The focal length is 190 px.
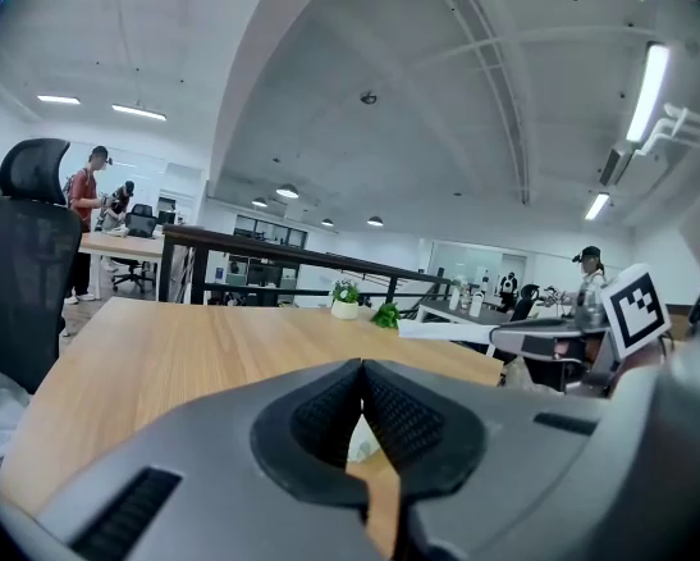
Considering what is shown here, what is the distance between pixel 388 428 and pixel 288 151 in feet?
17.098

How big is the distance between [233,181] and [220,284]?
636.6 cm

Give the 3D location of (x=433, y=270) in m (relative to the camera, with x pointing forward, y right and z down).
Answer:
(5.517, 2.496, -0.269)

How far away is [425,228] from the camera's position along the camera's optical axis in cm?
525.5

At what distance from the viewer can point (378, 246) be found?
6.431m

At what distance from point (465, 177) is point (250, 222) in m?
6.538

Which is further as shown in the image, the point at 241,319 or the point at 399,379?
the point at 241,319

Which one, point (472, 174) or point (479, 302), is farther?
point (472, 174)

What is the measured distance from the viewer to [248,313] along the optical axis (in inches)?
26.72

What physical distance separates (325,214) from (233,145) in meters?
3.874

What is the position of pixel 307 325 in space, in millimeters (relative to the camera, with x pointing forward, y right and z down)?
(704, -156, 169)

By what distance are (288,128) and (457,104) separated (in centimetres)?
311.5

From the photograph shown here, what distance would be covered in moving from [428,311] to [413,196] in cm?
469.9

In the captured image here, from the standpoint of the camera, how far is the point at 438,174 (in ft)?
12.936

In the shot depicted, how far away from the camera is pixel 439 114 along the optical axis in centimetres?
219.7

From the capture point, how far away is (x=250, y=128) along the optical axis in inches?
123.49

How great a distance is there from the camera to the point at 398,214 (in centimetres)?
570.4

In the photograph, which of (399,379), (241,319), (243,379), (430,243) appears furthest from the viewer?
(430,243)

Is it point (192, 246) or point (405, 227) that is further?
point (405, 227)

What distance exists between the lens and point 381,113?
8.121ft

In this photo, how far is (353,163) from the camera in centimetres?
420.9

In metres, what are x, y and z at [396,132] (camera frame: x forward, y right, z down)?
(2.884, 0.821, -2.673)

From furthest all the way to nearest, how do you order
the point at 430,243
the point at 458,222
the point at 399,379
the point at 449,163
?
the point at 430,243 > the point at 458,222 > the point at 449,163 > the point at 399,379
